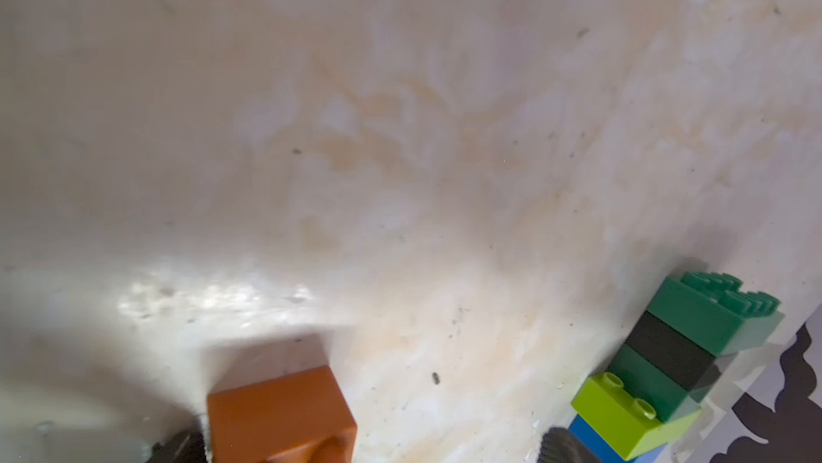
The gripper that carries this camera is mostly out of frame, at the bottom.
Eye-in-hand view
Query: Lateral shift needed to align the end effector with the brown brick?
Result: left 2 centimetres
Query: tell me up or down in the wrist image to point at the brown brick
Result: up
